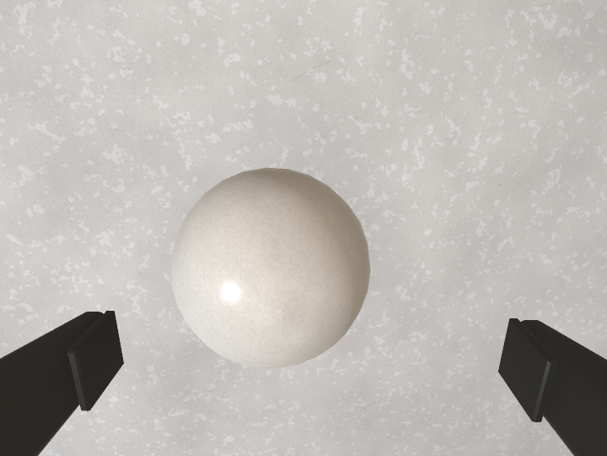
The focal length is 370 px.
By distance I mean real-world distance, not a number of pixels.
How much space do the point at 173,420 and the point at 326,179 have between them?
0.456 ft

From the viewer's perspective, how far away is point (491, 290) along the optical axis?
0.596ft

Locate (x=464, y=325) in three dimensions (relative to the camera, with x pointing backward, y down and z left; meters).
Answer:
(-0.186, 0.048, -0.080)

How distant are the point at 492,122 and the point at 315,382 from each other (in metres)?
0.14

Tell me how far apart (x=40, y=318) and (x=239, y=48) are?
14.1cm

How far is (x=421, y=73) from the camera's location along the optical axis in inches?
5.87

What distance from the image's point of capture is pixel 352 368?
18.6 cm

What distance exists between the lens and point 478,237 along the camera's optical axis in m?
0.17

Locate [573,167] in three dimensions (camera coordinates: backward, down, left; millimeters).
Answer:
(-168, -27, -121)

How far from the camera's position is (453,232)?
171 millimetres

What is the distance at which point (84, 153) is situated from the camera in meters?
0.14

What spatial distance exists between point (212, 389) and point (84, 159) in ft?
0.39

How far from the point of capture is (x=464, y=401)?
7.86 inches

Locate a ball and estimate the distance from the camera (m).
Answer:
[270, 268], 0.097 m

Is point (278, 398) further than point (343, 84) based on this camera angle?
Yes

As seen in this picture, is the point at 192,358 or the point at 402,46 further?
the point at 192,358

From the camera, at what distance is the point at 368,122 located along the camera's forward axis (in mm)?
152

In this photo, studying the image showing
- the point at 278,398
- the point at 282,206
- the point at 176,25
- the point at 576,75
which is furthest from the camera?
the point at 278,398
